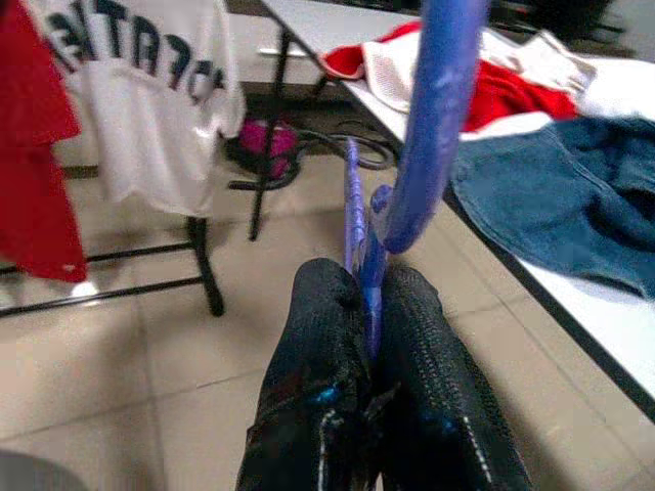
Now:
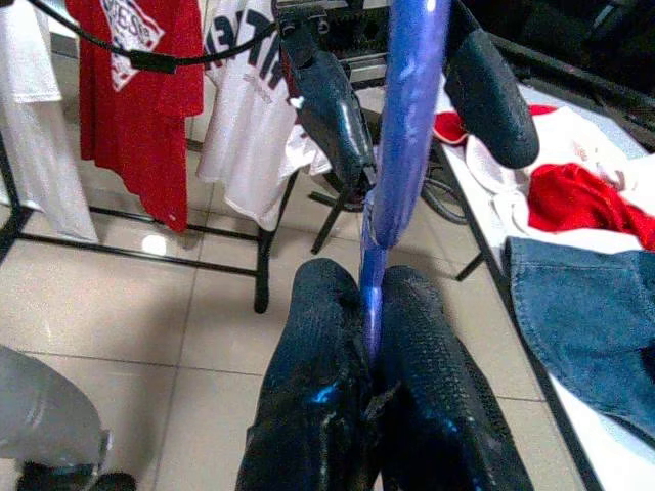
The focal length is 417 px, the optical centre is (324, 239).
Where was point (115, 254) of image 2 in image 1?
[40, 310]
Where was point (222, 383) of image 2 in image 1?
[205, 397]
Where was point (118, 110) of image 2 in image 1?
out of view
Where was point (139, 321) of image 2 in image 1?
[93, 370]
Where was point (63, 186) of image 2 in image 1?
out of view
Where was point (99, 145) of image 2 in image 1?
out of view
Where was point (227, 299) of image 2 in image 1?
[181, 314]
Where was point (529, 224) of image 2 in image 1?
hidden
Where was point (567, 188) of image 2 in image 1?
hidden
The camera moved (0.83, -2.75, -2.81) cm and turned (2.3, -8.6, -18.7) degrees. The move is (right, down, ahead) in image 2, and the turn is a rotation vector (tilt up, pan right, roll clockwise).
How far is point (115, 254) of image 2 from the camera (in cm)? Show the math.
Same point in image 1: (40, 310)
Lens distortion: small
Corrected for the turn = (40, 310) rotated by (-2.3, 8.6, 18.7) degrees = (113, 243)
Shift in y = 243 - 254 = -11 px
Pixels from centre = 243 - 239 = 4 px
Depth = (focal length × move down - pixels from centre × move ahead) / shift = (417 × (-2.75) - 4 × (-2.81)) / (-11) = (-1146.75 - (-11.24)) / (-11) = -1135.51 / (-11) = 103.2 cm
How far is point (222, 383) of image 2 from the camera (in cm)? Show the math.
Same point in image 1: (205, 397)
Lens distortion: small
Corrected for the turn = (205, 397) rotated by (-2.3, 8.6, 18.7) degrees = (223, 374)
Shift in y = 374 - 383 = -9 px, too small to triangulate
Depth by eye ≈ 90.4 cm
